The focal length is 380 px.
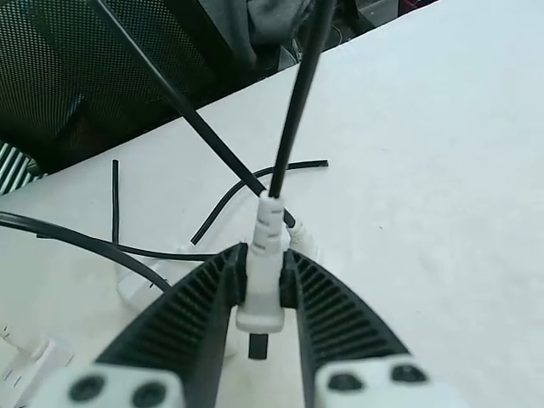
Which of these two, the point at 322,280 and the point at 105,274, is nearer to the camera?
the point at 322,280

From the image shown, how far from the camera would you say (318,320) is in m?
0.10

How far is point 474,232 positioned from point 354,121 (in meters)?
0.12

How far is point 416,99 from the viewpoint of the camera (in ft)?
0.93

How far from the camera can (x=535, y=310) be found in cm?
17.6

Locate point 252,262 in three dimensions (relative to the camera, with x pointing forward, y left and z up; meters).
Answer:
(0.122, 0.005, -0.020)

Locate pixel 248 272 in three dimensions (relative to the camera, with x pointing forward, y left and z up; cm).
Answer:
(12.3, 0.6, -2.4)

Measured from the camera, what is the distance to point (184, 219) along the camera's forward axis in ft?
0.99

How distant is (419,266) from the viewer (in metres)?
0.21

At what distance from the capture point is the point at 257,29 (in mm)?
499

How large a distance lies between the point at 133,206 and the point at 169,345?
10.68 inches

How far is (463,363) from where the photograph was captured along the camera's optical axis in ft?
0.57

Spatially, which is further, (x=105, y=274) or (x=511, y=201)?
(x=105, y=274)

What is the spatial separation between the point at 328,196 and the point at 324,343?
0.18 m

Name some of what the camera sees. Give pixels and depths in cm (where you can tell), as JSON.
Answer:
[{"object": "white plug", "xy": [261, 293], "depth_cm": 12.4}, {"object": "black cord", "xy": [293, 102]}]

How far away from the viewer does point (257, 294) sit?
0.12 metres

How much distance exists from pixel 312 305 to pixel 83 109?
0.51 m

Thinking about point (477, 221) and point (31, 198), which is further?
point (31, 198)
